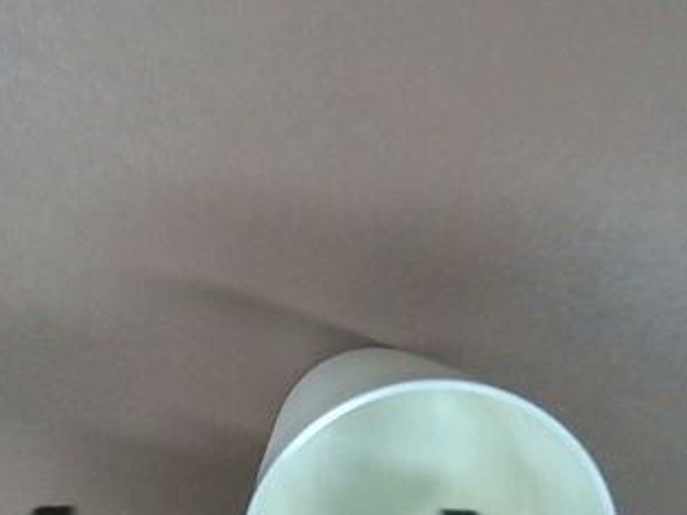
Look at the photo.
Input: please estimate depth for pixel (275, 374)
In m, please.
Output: In camera coordinates, pixel (275, 374) has a depth of 0.244 m.
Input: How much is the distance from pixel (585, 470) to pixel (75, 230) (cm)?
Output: Between pixel (585, 470) and pixel (75, 230), the distance is 14.6 cm.
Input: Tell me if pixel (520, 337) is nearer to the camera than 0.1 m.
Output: No
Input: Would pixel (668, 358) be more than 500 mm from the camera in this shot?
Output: No
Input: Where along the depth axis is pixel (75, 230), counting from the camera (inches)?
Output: From the lens, pixel (75, 230) is about 9.2 in away.
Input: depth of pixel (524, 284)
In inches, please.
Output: In this image, the depth of pixel (524, 284) is roughly 9.9 in.
